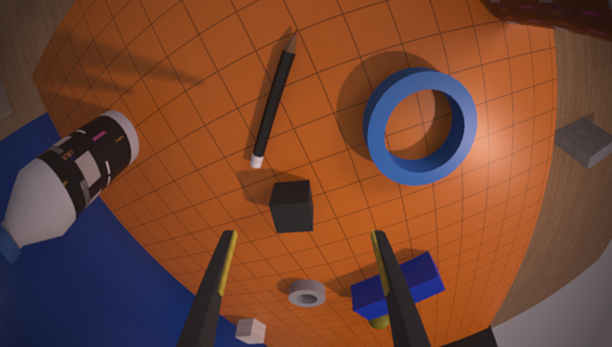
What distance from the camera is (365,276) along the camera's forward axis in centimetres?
32.6

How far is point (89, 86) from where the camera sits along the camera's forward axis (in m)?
0.185

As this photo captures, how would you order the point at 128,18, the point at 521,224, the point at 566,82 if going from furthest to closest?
the point at 566,82
the point at 521,224
the point at 128,18

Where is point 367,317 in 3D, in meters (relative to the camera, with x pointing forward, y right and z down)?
(0.317, 0.094, 0.219)

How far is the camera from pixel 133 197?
0.871 feet

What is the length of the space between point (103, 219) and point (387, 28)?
658 millimetres

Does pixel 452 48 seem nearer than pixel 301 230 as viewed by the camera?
Yes

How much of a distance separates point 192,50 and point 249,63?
0.177ft

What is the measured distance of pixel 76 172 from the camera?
0.136m

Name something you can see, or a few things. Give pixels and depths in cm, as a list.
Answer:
- block [416, 280]: 27.4 cm
- cube [291, 207]: 21.3 cm
- ball [379, 322]: 34.4 cm
- pencil [273, 101]: 18.9 cm
- bottle [66, 181]: 12.5 cm

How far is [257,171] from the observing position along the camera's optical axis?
0.237m

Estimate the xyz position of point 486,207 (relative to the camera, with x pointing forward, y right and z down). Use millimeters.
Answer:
(254, 236, 45)

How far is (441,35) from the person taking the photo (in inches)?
6.28

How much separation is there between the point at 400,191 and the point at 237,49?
0.681ft

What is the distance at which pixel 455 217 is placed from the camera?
10.36 inches

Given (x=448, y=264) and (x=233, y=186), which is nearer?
(x=233, y=186)

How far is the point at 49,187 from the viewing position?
10.8 cm

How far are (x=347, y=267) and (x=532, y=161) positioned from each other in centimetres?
29.2
